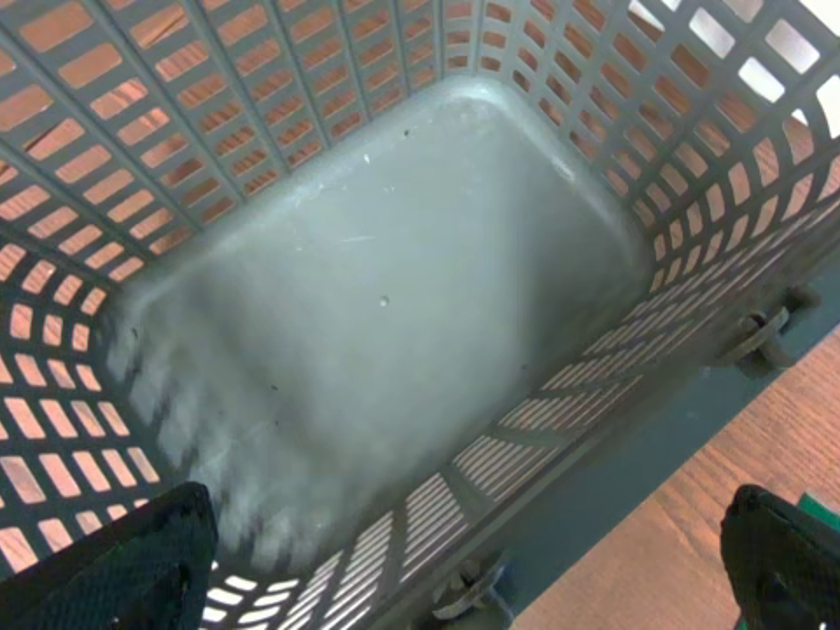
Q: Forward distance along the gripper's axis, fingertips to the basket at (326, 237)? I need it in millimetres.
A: Approx. 324 mm.
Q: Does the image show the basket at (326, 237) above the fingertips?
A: Yes.
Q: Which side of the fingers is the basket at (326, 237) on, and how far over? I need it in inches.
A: About 4.0 in left, I think.
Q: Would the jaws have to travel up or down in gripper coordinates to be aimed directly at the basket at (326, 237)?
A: Move down.
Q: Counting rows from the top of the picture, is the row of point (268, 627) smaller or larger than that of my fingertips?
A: The row number is larger for point (268, 627).
